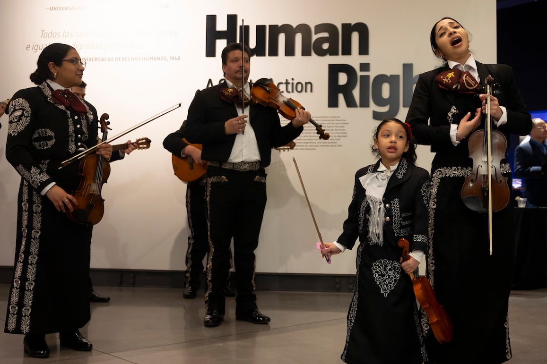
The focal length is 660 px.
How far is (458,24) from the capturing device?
2968 mm

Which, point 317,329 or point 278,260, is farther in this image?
point 278,260

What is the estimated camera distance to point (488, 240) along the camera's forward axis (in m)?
2.88

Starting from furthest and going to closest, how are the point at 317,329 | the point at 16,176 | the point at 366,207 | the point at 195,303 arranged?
the point at 16,176
the point at 195,303
the point at 317,329
the point at 366,207

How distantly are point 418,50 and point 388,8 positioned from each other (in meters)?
0.43

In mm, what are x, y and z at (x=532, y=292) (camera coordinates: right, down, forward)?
(2246, 960, 5625)

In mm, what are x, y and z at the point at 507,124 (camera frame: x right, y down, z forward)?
(1060, -259, 2930)

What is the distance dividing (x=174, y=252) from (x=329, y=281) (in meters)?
1.36

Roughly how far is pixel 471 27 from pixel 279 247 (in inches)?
94.7

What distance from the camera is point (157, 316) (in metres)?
4.39

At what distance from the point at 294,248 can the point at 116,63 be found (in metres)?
2.23

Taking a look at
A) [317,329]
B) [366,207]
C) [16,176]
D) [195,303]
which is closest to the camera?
[366,207]

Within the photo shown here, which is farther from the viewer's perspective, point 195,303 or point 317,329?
point 195,303

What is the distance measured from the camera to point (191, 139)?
4.23 metres

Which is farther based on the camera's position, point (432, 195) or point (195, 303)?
point (195, 303)

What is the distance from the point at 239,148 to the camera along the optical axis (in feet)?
13.6

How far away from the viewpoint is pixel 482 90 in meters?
2.96

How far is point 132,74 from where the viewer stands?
5.75m

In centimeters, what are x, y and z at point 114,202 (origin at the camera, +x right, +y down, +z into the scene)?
(-139, 18, 582)

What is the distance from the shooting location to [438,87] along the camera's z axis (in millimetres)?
3040

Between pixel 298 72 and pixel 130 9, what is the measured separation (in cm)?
160

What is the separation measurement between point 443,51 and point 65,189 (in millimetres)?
1981

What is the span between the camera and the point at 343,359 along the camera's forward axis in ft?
9.24
